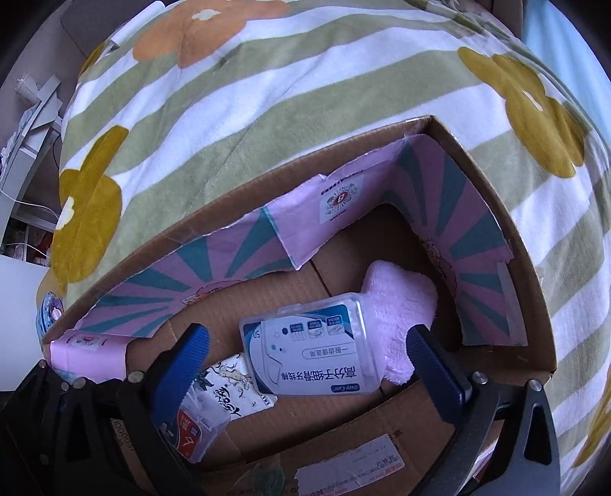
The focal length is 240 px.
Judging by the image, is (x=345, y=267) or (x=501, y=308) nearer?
(x=501, y=308)

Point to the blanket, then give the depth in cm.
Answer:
[267,99], 20.7 cm

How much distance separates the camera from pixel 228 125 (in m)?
0.205

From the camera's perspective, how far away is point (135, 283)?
100 millimetres

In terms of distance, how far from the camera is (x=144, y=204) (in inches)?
7.98

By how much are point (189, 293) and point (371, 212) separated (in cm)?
15.0

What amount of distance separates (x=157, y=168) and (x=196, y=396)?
9.06 inches

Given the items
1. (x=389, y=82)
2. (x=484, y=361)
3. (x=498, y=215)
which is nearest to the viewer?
(x=498, y=215)

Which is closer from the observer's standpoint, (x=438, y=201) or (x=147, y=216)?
(x=438, y=201)

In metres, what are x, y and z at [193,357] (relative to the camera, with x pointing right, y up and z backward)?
(-0.051, -0.043, -0.090)

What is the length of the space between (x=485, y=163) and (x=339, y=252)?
0.175m

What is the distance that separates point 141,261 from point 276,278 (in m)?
0.106

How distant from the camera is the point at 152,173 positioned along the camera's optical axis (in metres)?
0.207

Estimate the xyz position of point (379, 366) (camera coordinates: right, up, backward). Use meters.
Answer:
(0.042, -0.060, -0.118)

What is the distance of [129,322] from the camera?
0.428 ft

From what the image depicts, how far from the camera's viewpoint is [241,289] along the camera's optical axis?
180 mm

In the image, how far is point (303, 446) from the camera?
0.442ft

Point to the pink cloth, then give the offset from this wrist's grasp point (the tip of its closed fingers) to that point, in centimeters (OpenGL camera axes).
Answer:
(401, 301), offset (5.9, 1.0, -0.7)

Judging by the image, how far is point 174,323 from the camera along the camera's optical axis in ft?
0.582
